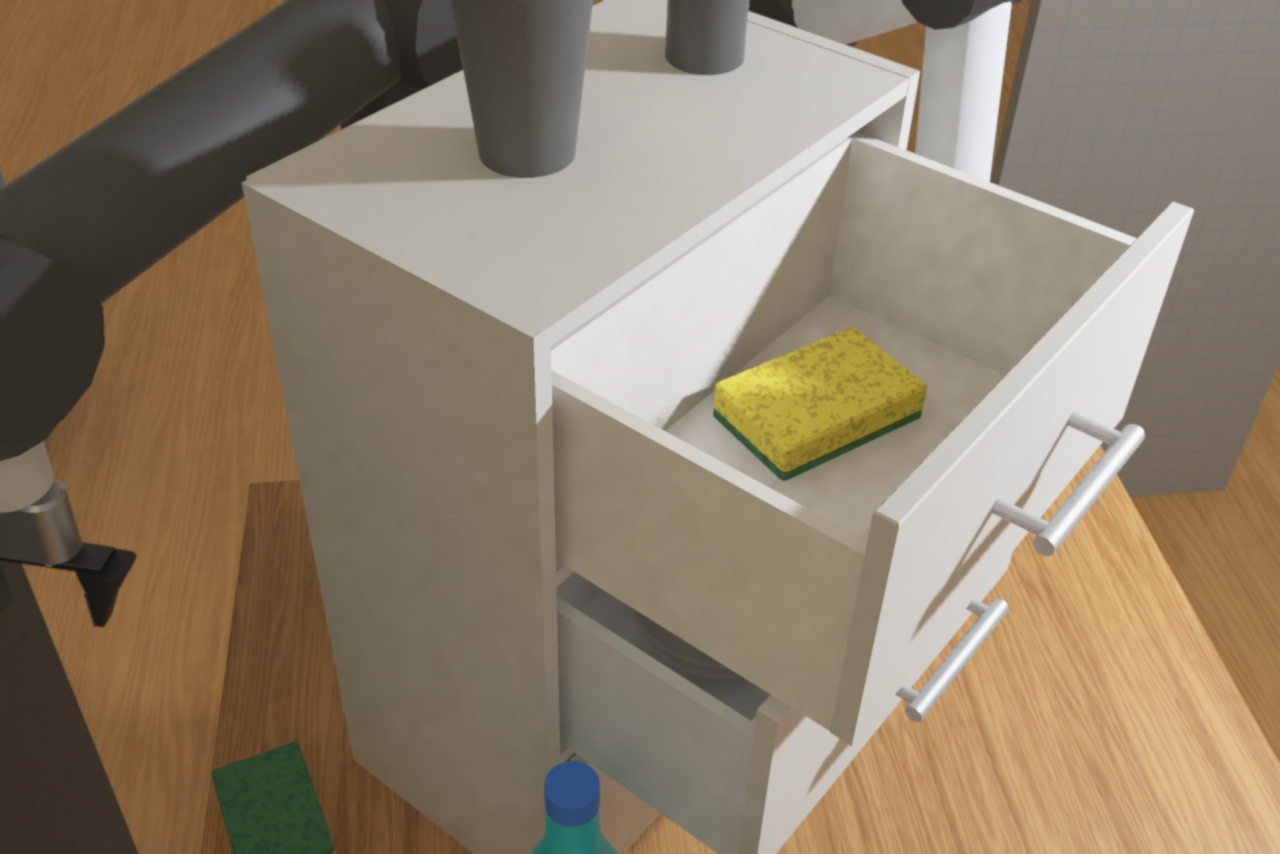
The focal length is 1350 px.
spatial distance the sponge @ x=818, y=402 to point x=558, y=464: 7.0 in
the sponge @ x=818, y=402 camera range: 30.2 in
depth difference (point x=191, y=808 farther than point x=1081, y=700): 36.2 in
farther from lens, point x=1028, y=556 or point x=868, y=753: Point x=1028, y=556
point x=535, y=30 z distance from camera: 24.8 in
point x=846, y=758 ↔ point x=1028, y=556 distance: 17.6 in
